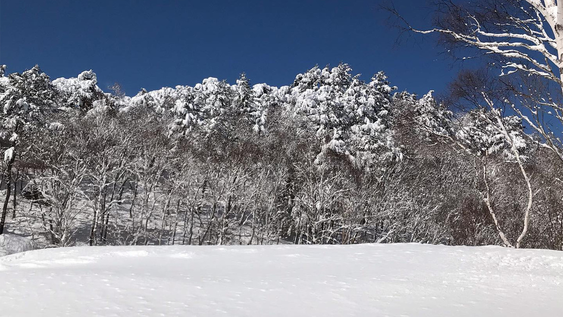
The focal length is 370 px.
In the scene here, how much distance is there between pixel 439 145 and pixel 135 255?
7516 millimetres

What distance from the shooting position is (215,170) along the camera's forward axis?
28.2 m

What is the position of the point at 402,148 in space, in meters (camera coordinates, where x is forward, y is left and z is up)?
(26.20, -8.58, 0.73)

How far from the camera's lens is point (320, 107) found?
87.6ft

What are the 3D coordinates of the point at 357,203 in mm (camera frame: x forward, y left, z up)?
(24109, -4977, -2918)

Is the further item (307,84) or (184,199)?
(307,84)

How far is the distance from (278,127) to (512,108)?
1085 inches

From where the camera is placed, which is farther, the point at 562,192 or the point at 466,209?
the point at 466,209

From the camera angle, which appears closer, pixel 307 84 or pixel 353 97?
pixel 353 97

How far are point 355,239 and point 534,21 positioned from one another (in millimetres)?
20651

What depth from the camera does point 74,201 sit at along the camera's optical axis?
22.6 metres

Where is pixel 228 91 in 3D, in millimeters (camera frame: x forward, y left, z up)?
(37688, 5379, 6819)

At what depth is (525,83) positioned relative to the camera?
22.2ft

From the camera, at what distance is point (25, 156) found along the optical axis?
24.6 metres

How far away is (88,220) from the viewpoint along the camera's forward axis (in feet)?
101

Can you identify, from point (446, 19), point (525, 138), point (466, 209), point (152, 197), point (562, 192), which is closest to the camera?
point (446, 19)

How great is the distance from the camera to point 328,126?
26031mm

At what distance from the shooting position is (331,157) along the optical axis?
83.5ft

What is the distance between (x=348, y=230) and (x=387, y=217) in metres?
3.78

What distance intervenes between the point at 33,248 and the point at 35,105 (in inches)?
449

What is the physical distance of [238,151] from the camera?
95.1 feet

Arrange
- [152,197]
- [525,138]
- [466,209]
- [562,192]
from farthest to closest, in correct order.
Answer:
[152,197]
[466,209]
[562,192]
[525,138]

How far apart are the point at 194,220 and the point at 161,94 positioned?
95.6ft
